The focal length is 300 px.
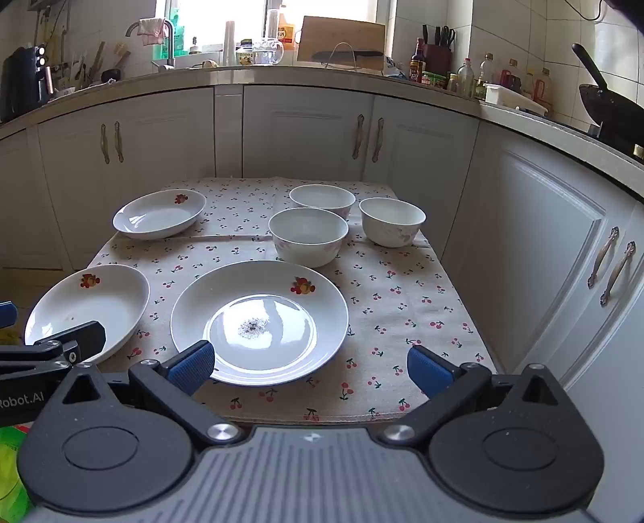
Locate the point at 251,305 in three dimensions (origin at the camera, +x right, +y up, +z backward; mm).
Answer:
(-70, -33, -339)

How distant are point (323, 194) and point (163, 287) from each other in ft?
1.058

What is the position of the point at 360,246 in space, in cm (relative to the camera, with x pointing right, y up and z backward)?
(7.6, 4.7, -47.0)

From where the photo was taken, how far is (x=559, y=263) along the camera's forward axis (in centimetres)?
52.1

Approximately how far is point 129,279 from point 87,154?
82.1cm

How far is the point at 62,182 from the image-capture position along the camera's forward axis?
804mm

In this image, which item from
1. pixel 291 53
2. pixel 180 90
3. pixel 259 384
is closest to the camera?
pixel 259 384

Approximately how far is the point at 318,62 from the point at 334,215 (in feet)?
3.129

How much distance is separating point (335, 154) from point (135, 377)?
902 millimetres

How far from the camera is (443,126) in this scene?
2.644 ft

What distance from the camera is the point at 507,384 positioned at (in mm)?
74

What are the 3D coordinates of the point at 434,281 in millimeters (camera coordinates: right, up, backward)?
(176, -8, -407)

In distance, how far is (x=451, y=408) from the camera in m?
0.062

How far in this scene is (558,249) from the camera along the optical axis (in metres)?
0.525

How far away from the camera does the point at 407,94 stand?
2.338 ft

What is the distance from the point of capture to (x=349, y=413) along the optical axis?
24.2 cm

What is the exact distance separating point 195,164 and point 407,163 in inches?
26.74

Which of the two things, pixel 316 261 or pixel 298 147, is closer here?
pixel 316 261

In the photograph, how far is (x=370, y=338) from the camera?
0.316 meters

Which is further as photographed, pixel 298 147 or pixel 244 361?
pixel 298 147

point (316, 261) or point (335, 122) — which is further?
point (335, 122)

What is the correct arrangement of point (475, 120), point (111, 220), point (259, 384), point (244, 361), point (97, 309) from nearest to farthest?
point (259, 384), point (244, 361), point (97, 309), point (475, 120), point (111, 220)

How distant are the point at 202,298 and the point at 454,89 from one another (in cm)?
119.8
